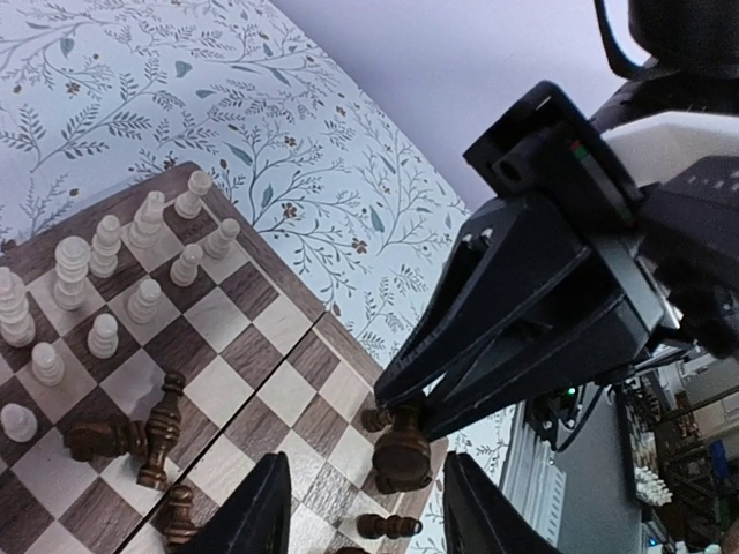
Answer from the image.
What lateral offset separates the dark pawn near (165, 418) from the gripper's fingertips?
Options: right 9.0 centimetres | left 9.0 centimetres
left 9.0 centimetres
How far must you still advance to be level with the dark pawn near (165, 418)?
Options: 8.7 centimetres | 4.7 centimetres
4.7 centimetres
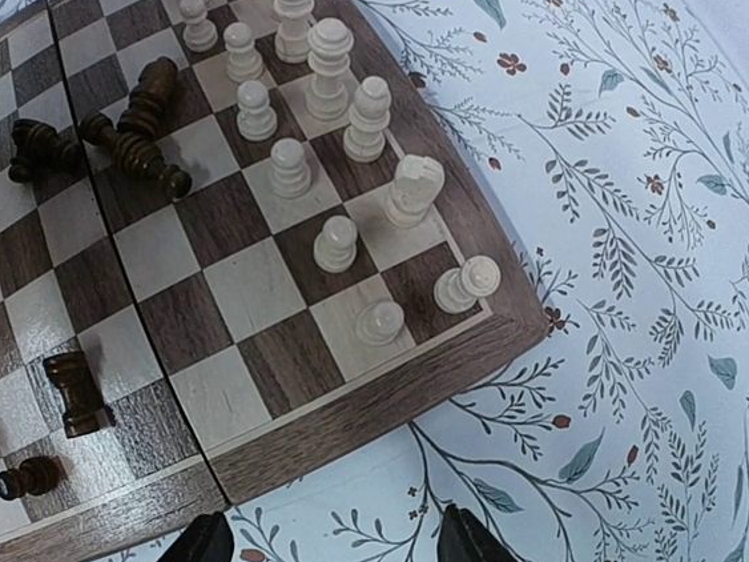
What lateral offset separates the dark pawn near (36, 477) from the gripper's fingertips?
Options: right 11.4 centimetres | left 11.4 centimetres
left 11.4 centimetres
How far must you still advance to be level with the dark pawn near (36, 477)?
Options: 1.7 centimetres | 0.8 centimetres | 0.4 centimetres | 3.8 centimetres
3.8 centimetres
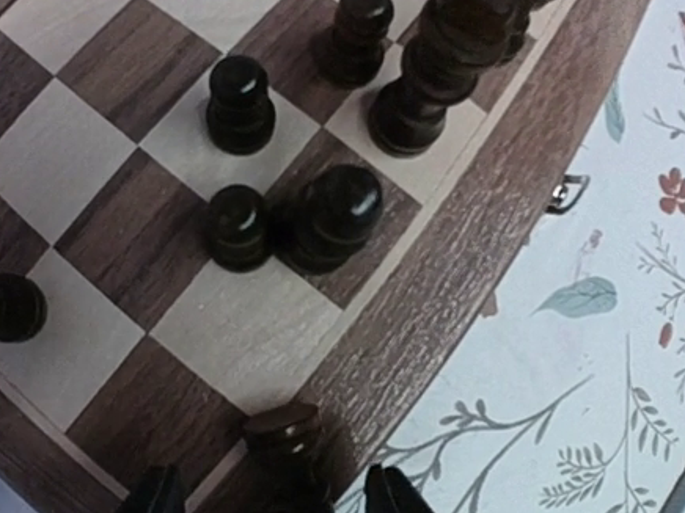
What lateral offset separates the board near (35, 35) from the gripper's fingertips?
Options: right 6.3 centimetres | left 6.3 centimetres
left 6.3 centimetres
How far must you still advance to be level with the board?
Options: 19.3 centimetres | 7.1 centimetres | 4.3 centimetres | 11.7 centimetres
7.1 centimetres
